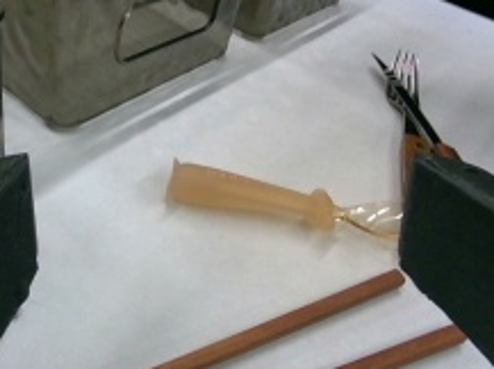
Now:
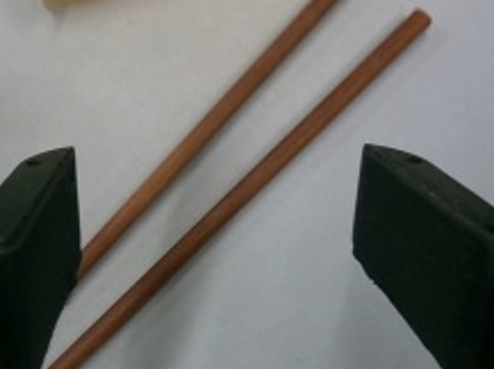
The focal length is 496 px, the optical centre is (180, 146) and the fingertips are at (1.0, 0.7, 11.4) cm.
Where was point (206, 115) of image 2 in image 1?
[258, 326]
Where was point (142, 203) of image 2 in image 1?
[183, 368]
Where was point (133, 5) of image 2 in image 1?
[229, 225]
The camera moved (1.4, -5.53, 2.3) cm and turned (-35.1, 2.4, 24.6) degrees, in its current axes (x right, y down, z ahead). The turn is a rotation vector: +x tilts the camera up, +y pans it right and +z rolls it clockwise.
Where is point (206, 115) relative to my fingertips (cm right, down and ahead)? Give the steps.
Same point in image 1: (258, 326)
Lens distortion: small
Corrected for the turn = (258, 326) rotated by (35.1, -2.4, -24.6) degrees = (237, -23)
Disparity in y = -23 - 115 = -138 px
Pixels from centre = -23 - 146 = -169 px
Depth = (focal length · move down - pixels from centre · move ahead) / disparity = (496 · (-5.53) - (-169) · 2.3) / (-138) = (-2742.88 - (-388.7)) / (-138) = -2354.18 / (-138) = 17.1 cm
Right of the camera = (x - centre x) · depth / focal length = (206 - 180) · 17.1 / 496 = 0.9 cm
Down from the camera = (y - centre y) · depth / focal length = (115 - 146) · 17.1 / 496 = -1.1 cm
Offset = (right, down, depth) - fingertips = (0.9, -1.1, 17.1) - (1.0, 0.7, 11.4) = (-0.1, -1.8, 5.7) cm
Between the fingers? no
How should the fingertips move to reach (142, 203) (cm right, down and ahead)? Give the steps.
Same point in image 1: (183, 368)
Lens distortion: small
Corrected for the turn = (183, 368) rotated by (35.1, -2.4, -24.6) degrees = (185, 43)
Disparity in y = 43 - 203 = -160 px
Pixels from centre = 43 - 146 = -103 px
Depth = (focal length · move down - pixels from centre · move ahead) / disparity = (496 · (-5.53) - (-103) · 2.3) / (-160) = (-2742.88 - (-236.9)) / (-160) = -2505.98 / (-160) = 15.7 cm
Right of the camera = (x - centre x) · depth / focal length = (142 - 180) · 15.7 / 496 = -1.2 cm
Down from the camera = (y - centre y) · depth / focal length = (203 - 146) · 15.7 / 496 = 1.8 cm
Offset = (right, down, depth) - fingertips = (-1.2, 1.8, 15.7) - (1.0, 0.7, 11.4) = (-2.2, 1.1, 4.3) cm
Between the fingers? no
